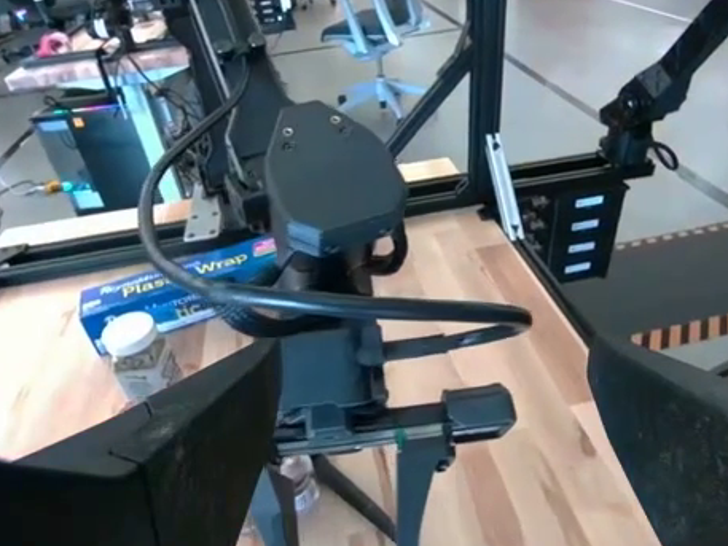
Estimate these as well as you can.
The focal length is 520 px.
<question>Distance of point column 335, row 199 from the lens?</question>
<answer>0.22 m</answer>
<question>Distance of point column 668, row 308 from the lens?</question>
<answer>1.60 m</answer>
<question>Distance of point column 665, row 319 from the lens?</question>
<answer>1.56 m</answer>
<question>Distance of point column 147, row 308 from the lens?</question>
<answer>0.59 m</answer>
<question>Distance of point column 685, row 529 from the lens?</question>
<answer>0.08 m</answer>
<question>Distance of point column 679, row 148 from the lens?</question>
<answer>2.47 m</answer>
